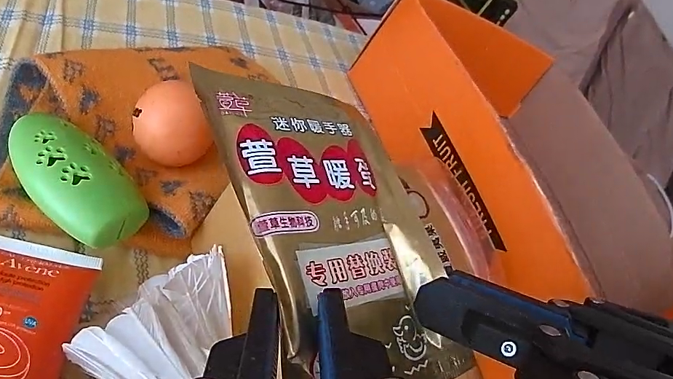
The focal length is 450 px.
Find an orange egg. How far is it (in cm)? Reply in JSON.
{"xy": [173, 124], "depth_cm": 18.3}
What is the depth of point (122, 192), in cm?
16.2
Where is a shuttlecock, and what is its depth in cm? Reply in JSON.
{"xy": [162, 331], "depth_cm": 12.2}
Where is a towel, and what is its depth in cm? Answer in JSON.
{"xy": [97, 84], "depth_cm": 19.8}
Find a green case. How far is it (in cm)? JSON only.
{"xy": [75, 178], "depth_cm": 15.3}
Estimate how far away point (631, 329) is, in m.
0.123
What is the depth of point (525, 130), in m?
0.460
